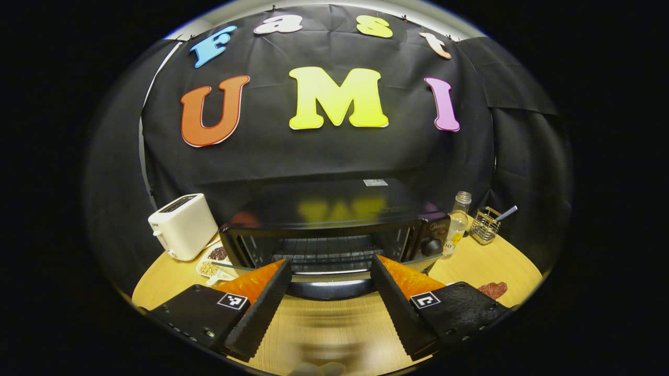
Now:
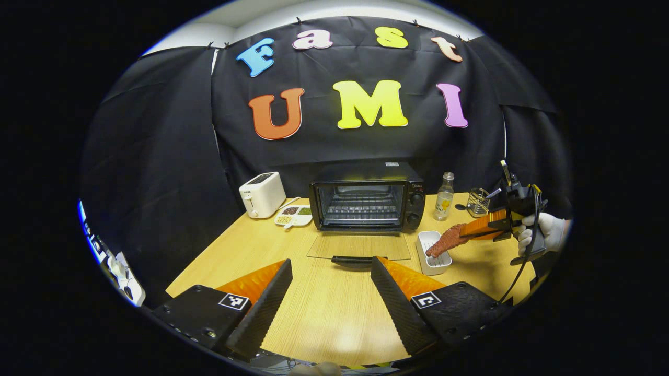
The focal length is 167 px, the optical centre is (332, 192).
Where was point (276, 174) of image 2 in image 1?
[199, 197]
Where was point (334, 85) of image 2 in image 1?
[291, 72]
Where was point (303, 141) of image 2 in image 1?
[241, 149]
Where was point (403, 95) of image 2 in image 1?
[383, 88]
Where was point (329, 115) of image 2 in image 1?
[279, 110]
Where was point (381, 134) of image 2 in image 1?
[352, 138]
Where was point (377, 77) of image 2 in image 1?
[350, 65]
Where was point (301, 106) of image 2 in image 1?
[242, 99]
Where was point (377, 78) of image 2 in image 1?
[350, 65]
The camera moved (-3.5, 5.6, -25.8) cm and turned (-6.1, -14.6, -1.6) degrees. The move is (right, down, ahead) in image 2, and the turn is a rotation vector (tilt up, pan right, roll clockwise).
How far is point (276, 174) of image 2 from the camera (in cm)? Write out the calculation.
In image 1: (199, 197)
Lens distortion: too large to triangulate
Depth by eye: about 74.8 cm
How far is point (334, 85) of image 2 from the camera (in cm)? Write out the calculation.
In image 1: (291, 72)
Lens distortion: too large to triangulate
Depth by eye: about 65.2 cm
